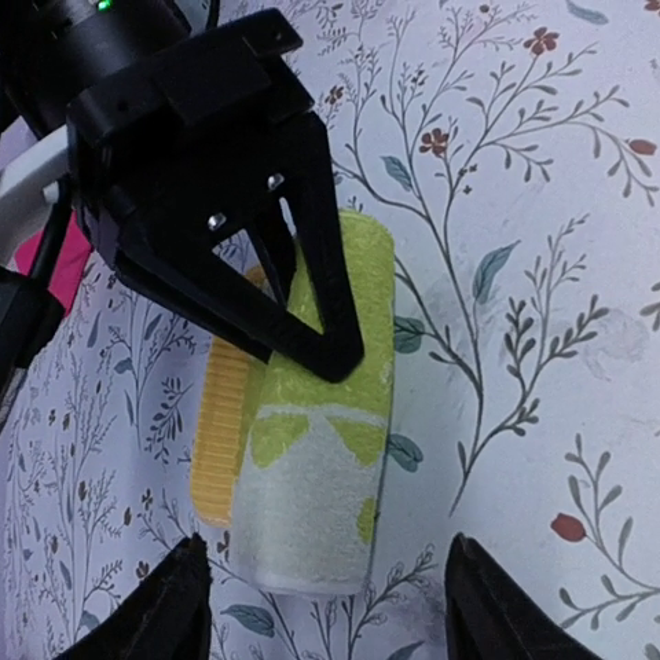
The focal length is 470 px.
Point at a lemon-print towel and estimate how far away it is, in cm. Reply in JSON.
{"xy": [307, 488], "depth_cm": 13.2}
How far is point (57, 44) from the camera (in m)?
0.105
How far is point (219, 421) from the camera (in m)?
0.196
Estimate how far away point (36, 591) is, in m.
0.324
